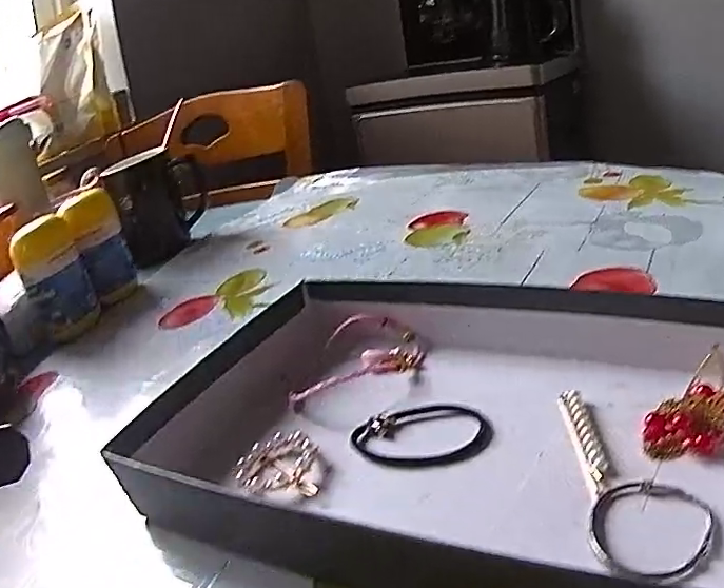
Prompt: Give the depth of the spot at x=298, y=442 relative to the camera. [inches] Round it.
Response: 12 inches

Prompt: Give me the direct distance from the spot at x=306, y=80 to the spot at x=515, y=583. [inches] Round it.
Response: 65 inches

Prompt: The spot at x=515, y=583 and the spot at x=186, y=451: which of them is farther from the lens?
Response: the spot at x=186, y=451

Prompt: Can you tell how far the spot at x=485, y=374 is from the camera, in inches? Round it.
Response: 13 inches

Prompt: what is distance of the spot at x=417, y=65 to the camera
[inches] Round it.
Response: 60 inches

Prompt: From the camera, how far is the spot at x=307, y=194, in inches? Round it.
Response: 31 inches

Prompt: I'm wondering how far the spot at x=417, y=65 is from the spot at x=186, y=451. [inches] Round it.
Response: 54 inches

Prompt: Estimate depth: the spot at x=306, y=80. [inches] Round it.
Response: 66 inches

